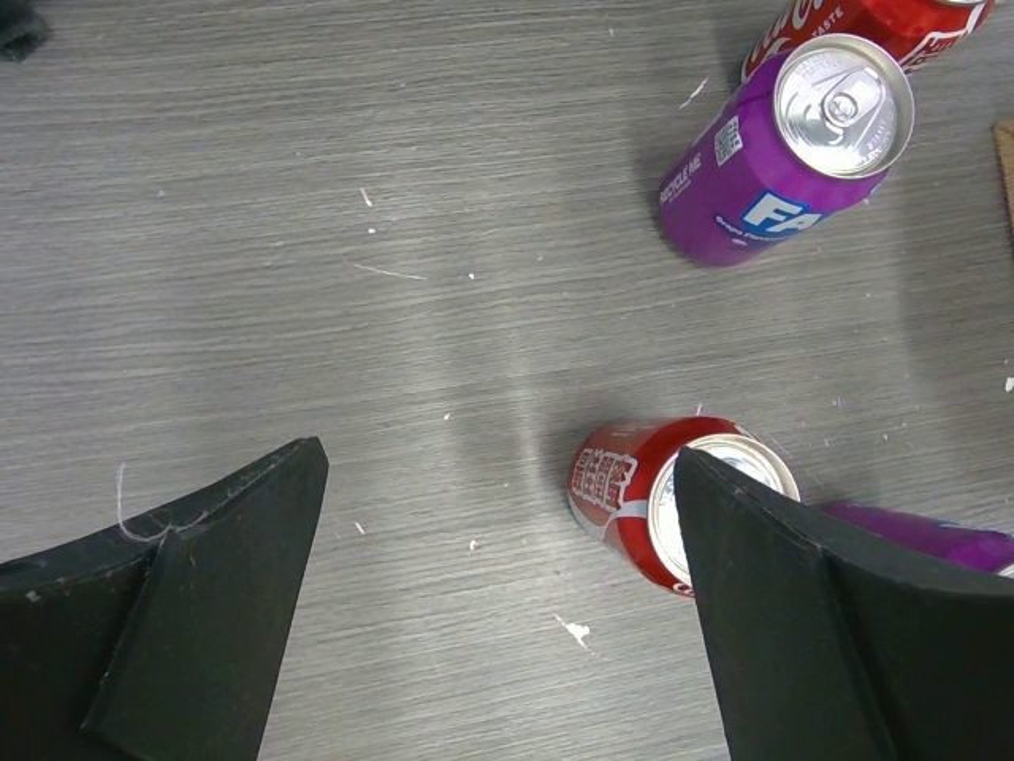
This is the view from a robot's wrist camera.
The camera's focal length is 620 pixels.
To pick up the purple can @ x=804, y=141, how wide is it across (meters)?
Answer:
Around 0.06 m across.
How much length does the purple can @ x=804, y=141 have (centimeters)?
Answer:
Somewhere around 11 cm.
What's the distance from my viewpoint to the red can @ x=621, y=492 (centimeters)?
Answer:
Depth: 22 cm.
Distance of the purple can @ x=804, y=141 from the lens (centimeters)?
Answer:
Roughly 22 cm.
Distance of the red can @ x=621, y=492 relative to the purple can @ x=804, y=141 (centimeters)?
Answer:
My estimate is 14 cm.
